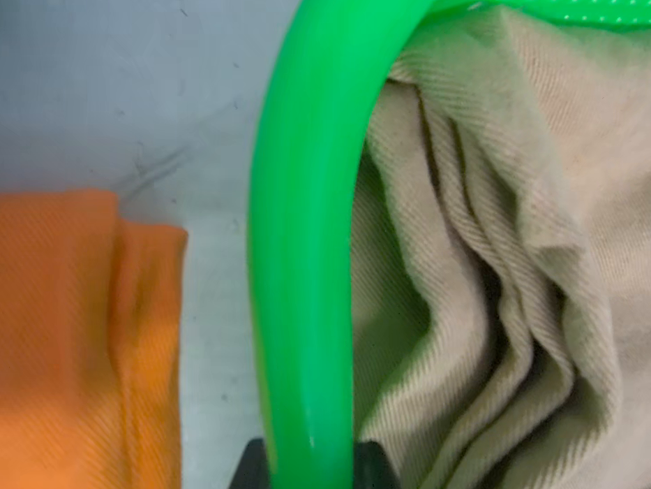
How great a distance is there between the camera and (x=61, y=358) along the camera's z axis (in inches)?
4.62

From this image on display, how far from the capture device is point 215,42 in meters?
0.148

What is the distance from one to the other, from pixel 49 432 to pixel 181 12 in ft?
0.376

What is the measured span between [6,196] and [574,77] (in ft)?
0.538

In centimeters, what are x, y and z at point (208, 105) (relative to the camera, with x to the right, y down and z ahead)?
(-3.8, -4.3, 15.1)

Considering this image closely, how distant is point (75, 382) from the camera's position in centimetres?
11.8

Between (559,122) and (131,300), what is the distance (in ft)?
0.425

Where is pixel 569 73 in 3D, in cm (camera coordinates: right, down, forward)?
(6.7, -4.4, 12.5)

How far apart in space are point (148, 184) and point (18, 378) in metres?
0.061

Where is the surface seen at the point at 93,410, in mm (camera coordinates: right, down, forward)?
(-57, 38, 119)

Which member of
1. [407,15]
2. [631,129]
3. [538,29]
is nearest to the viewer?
[407,15]

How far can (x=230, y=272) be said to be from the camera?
0.543 feet

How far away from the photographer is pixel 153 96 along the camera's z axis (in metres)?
0.145

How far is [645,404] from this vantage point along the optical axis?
0.167 m

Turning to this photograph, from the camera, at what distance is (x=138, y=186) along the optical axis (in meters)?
0.149

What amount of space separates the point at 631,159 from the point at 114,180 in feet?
0.542

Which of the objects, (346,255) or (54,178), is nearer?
(346,255)

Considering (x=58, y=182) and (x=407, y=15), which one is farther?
(x=58, y=182)

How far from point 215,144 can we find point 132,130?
1.02 inches

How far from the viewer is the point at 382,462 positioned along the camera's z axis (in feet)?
0.291

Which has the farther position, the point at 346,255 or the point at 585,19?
the point at 585,19

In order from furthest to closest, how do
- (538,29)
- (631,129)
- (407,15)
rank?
(631,129)
(538,29)
(407,15)

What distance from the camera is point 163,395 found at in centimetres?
14.0
